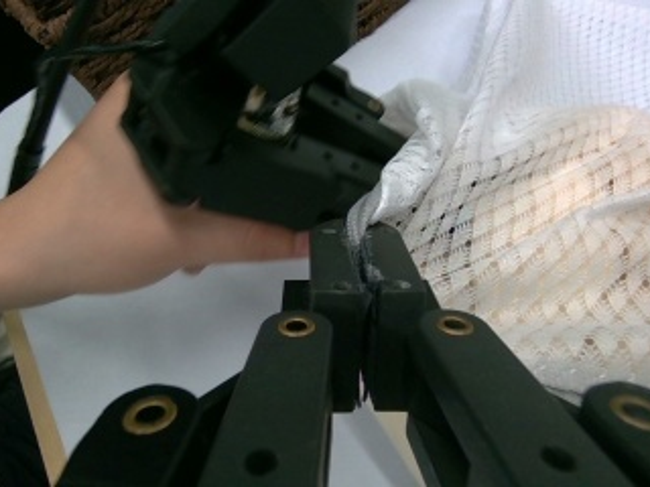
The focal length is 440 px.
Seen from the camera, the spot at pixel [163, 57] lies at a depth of 12.1 centimetres.
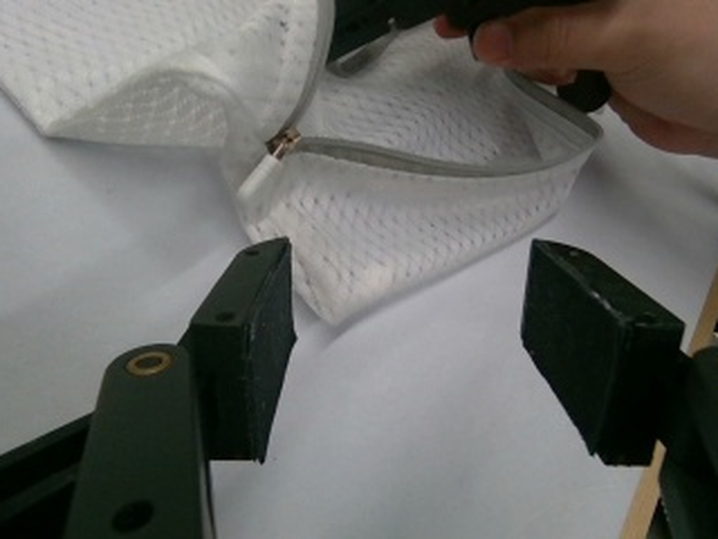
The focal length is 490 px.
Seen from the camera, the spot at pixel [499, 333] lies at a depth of 19.6 centimetres.
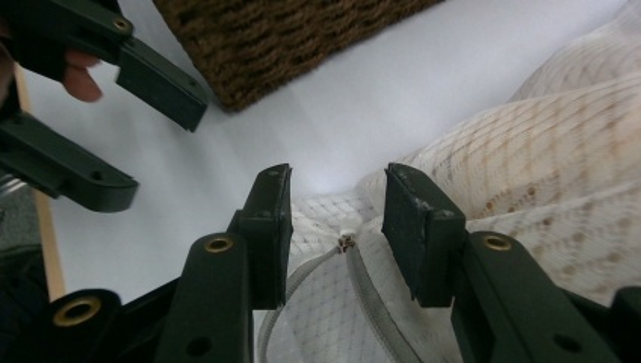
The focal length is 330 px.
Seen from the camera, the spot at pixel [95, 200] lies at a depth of 10.8 centimetres.
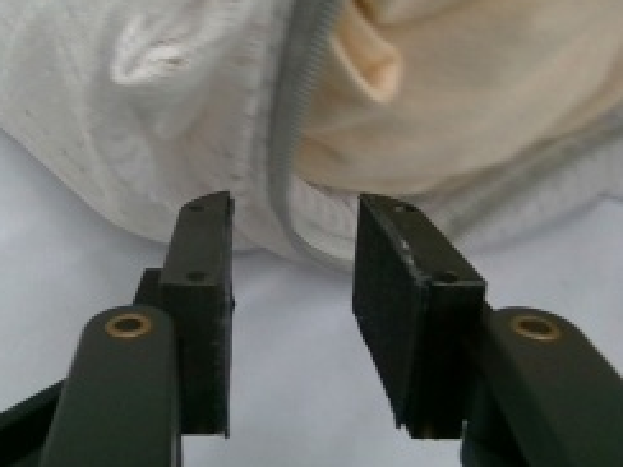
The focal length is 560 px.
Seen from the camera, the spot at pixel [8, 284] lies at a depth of 13.3 centimetres.
